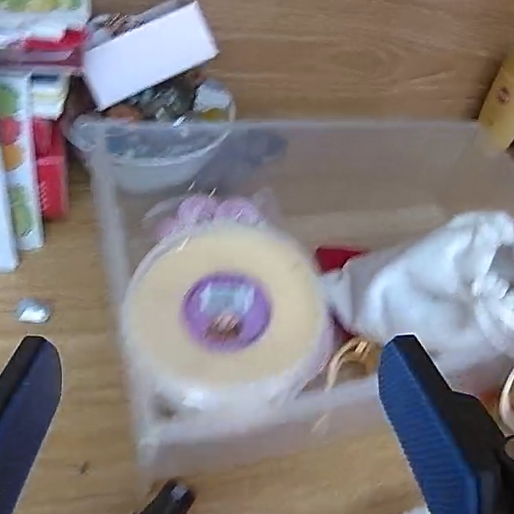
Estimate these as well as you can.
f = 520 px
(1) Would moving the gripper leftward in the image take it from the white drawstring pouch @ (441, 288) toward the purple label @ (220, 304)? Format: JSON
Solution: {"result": "yes"}
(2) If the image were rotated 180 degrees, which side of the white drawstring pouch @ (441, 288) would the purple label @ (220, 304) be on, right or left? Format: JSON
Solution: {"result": "right"}
